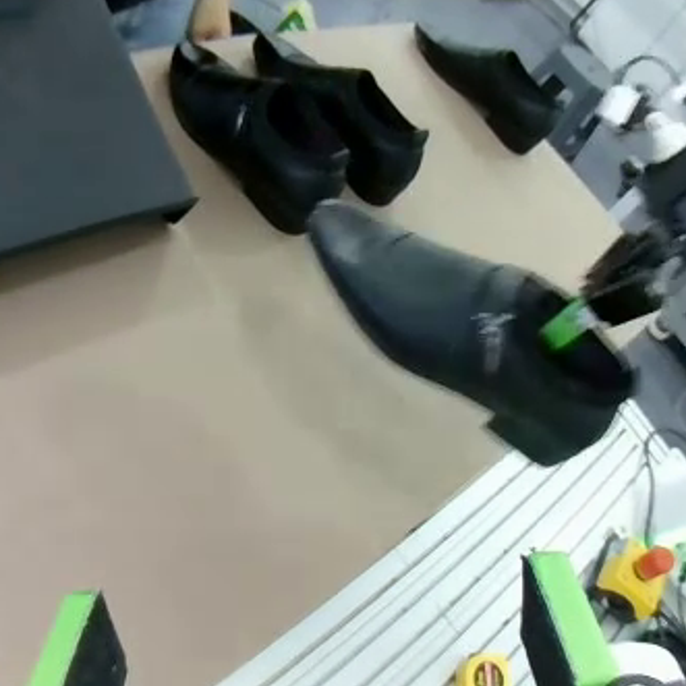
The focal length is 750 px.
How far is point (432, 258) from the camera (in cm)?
53.2
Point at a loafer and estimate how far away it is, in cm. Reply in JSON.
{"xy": [492, 77], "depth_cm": 100.3}
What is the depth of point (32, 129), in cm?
56.7
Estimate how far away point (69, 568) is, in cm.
49.8
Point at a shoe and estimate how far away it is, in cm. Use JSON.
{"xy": [459, 320], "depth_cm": 51.4}
